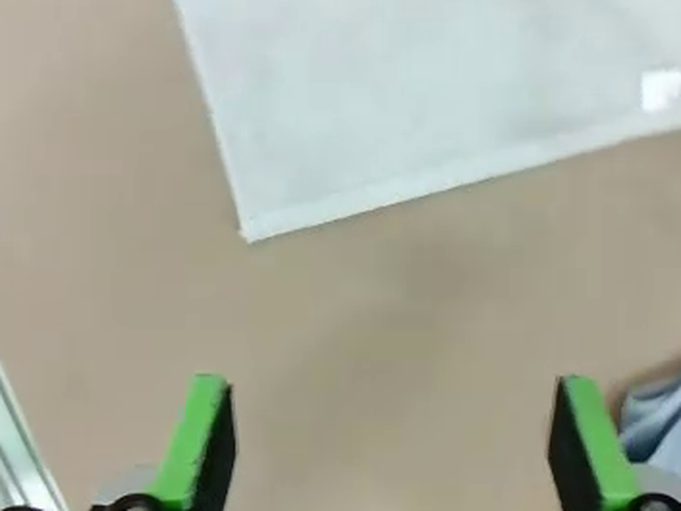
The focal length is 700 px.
How far does the camera sit from point 481,446? Reply in plain English.
I'd estimate 482 mm.

In this image, is point 600,97 over 320 mm away from the camera?
yes

Could you work out the distance between point 178,502 and point 600,97? Reply in plain English.
It comes to 408 mm.

Quick check: how far is point 193,348 from point 31,311? Reply in plain English.
About 106 mm, straight-line.

Tell me how far into the scene point 193,348 sits, measured from the camera. Reply in plain English.
Somewhere near 432 mm.

Depth check: is point 178,502 in front of point 31,311 from the camera's point of view?
yes

Guess how far point 201,344 is from the lens. Reply in plain English.
Its depth is about 432 mm.

Report the depth value at point 583,290. Reply in plain English.
It's about 465 mm away.

